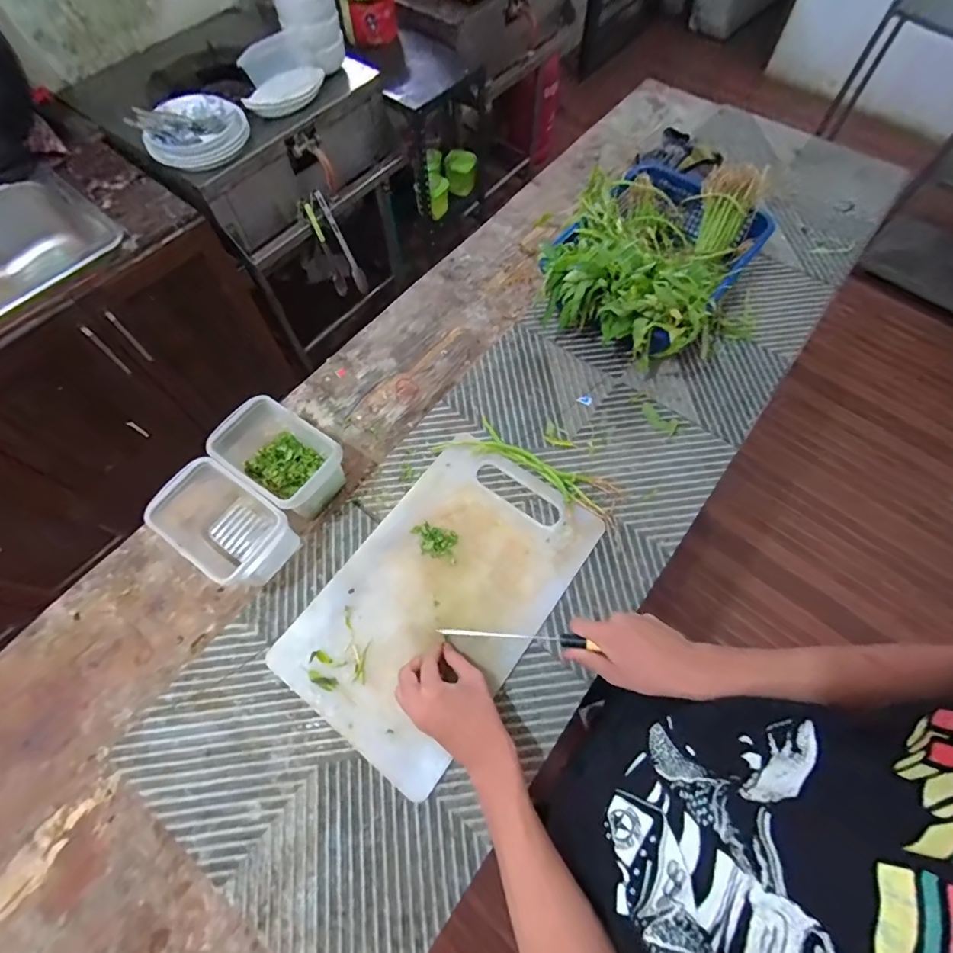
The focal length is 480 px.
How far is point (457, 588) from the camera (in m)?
0.610
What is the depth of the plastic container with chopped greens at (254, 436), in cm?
64.8
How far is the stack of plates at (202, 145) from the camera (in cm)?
109.3
